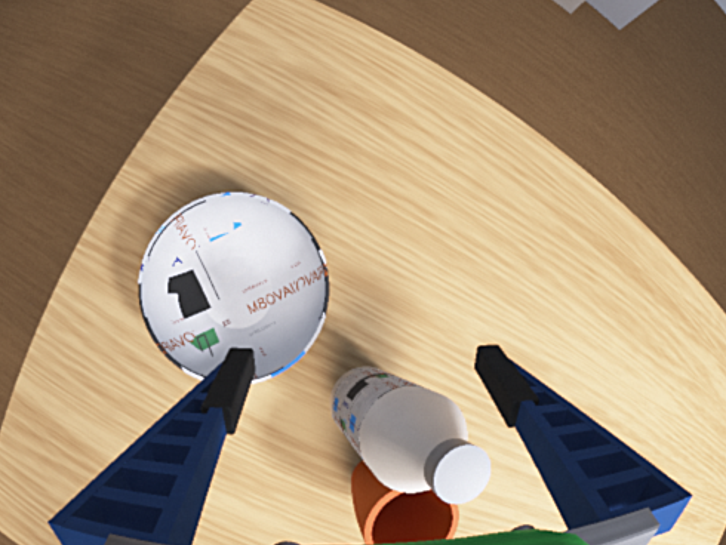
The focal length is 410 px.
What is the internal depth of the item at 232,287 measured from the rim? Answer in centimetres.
5.2 centimetres.

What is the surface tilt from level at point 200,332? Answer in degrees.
42 degrees.

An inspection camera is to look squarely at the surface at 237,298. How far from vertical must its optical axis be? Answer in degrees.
0 degrees.

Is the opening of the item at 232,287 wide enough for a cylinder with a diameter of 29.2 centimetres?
Nope.

